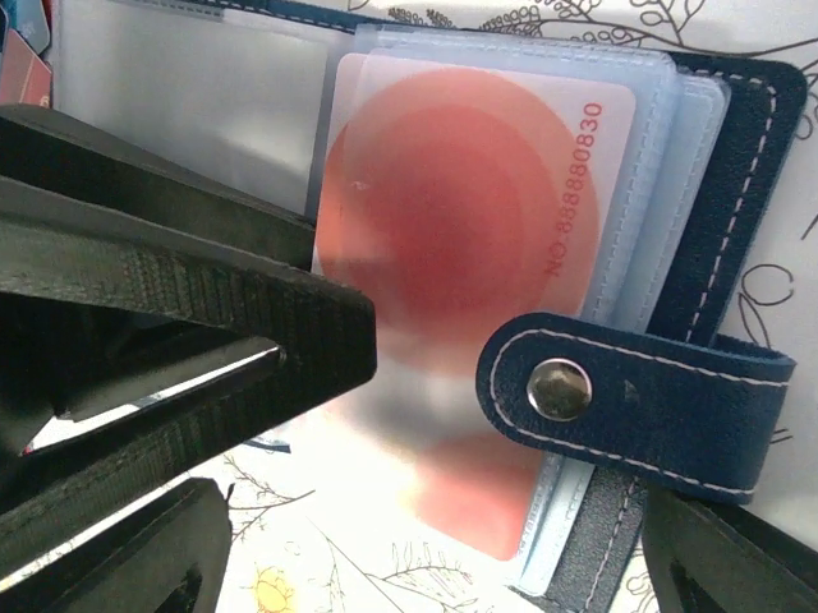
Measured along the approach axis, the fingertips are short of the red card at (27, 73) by fourteen centimetres.
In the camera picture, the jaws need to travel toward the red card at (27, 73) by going up.
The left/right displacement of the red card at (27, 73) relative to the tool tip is fifteen centimetres to the left.
